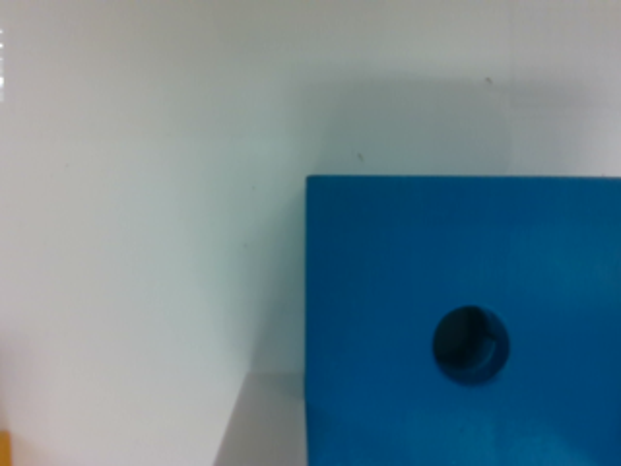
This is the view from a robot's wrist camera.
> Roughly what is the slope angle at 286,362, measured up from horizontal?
~0 deg
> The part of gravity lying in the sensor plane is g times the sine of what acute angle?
~3 deg
